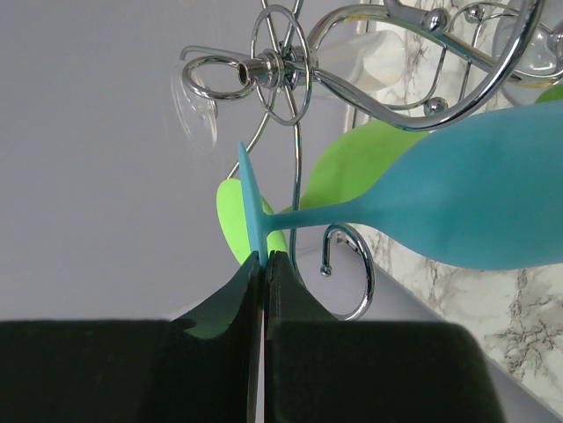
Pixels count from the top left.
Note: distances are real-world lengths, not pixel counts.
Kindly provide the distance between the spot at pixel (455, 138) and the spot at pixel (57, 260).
51.6 centimeters.
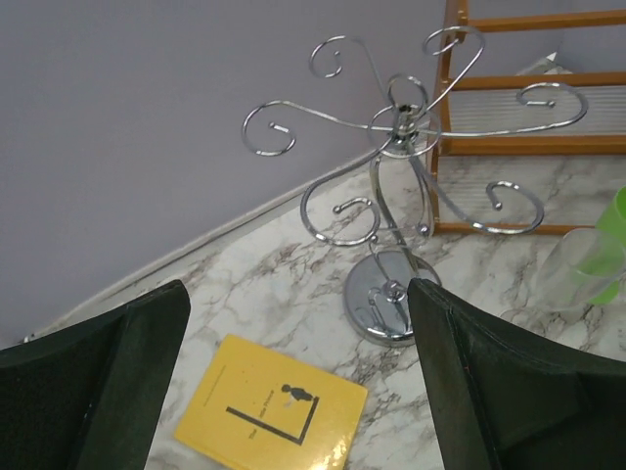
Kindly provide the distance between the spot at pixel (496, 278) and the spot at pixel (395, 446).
27.6 centimeters.
